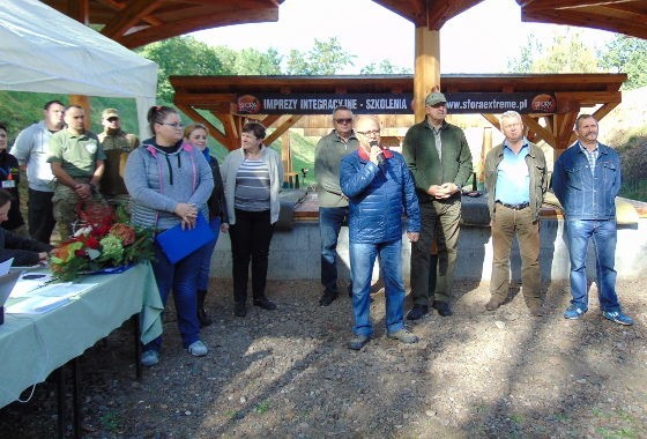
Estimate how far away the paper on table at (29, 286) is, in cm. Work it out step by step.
Opposite edges: (10, 297), (47, 273)
Actual span: about 24.1 cm
Span in pixels = sqrt((47 - 10)^2 + (297 - 273)^2) = 44 px
Focal length: about 580 px
Distance = focal length * actual span / span in pixels = 580 * 24.1 / 44 = 317.7 cm
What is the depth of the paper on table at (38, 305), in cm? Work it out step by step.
Opposite edges: (6, 309), (71, 300)
Actual span: about 30.4 cm
Span in pixels = sqrt((71 - 6)^2 + (309 - 300)^2) = 66 px
Distance = focal length * actual span / span in pixels = 580 * 30.4 / 66 = 267.2 cm
